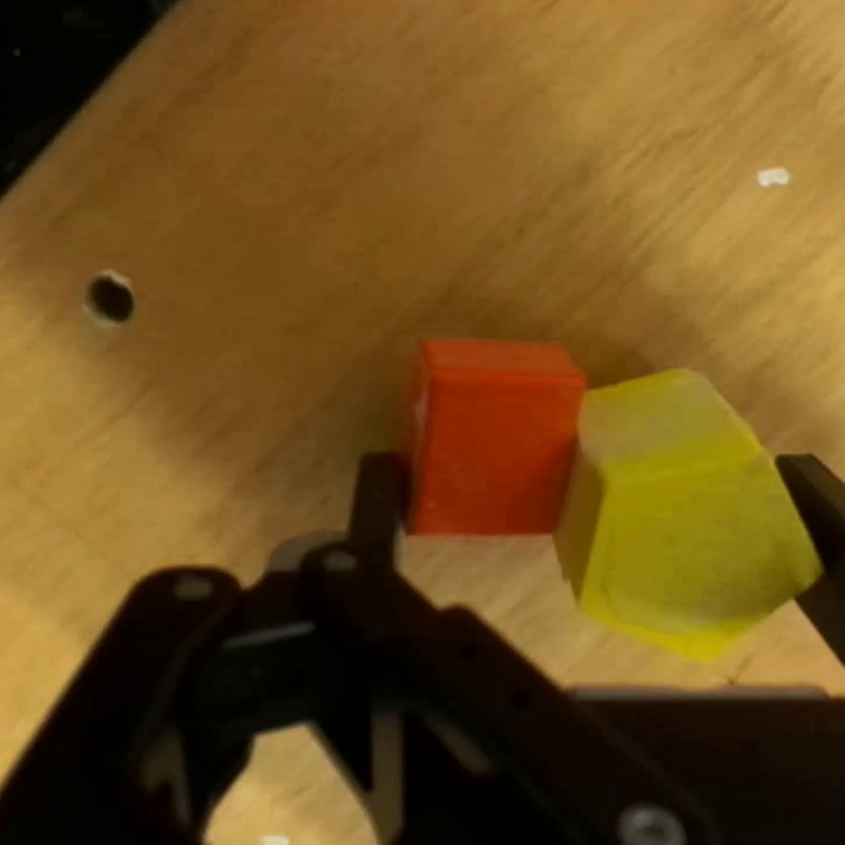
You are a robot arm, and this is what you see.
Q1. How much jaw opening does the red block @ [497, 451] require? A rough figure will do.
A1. 1 in

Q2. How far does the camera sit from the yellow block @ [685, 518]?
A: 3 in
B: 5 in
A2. B: 5 in

